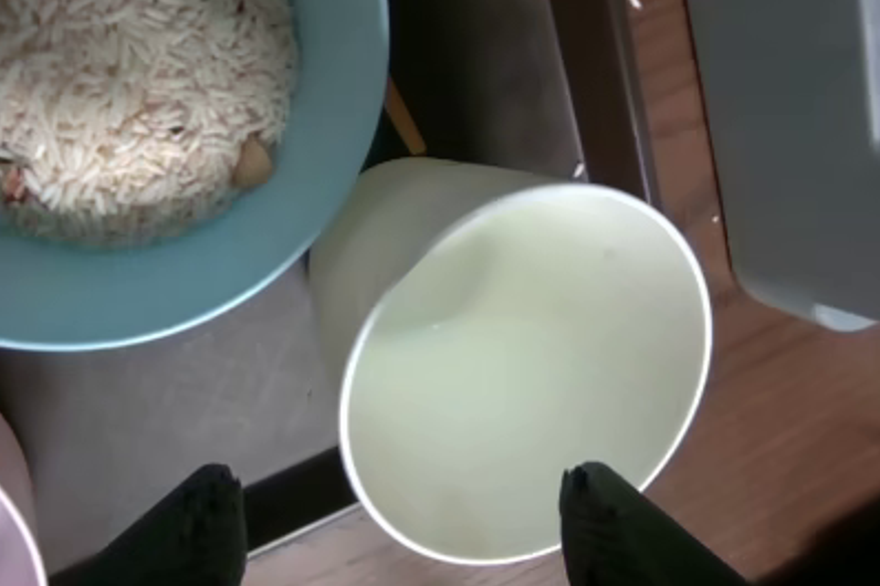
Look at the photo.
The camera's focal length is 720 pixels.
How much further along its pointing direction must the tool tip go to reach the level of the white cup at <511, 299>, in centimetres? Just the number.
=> 8.9
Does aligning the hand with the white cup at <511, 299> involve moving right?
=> yep
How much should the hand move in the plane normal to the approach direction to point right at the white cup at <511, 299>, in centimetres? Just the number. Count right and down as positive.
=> [3.0, 2.1]
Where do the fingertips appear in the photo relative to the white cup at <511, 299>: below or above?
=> below
